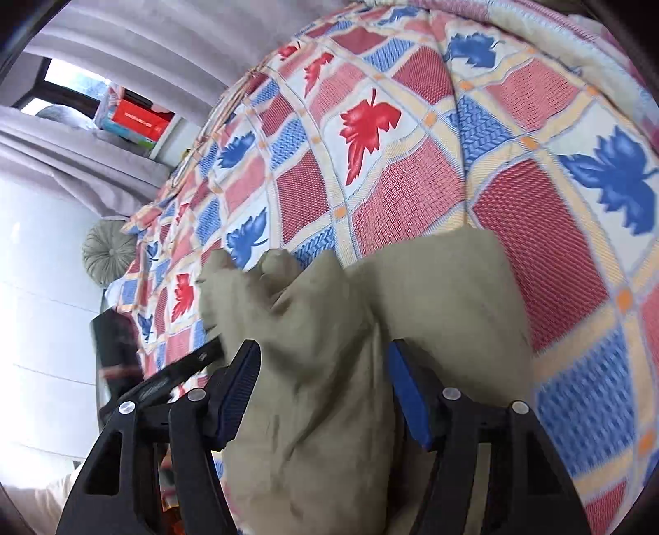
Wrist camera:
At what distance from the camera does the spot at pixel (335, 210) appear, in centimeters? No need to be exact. 33 centimeters
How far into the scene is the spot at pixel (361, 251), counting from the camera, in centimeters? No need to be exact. 28 centimeters
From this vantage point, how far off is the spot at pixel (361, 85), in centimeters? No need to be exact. 33 centimeters
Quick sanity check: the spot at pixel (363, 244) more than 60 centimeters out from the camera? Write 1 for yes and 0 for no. 0
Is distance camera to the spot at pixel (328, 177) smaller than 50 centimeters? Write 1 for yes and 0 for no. 1
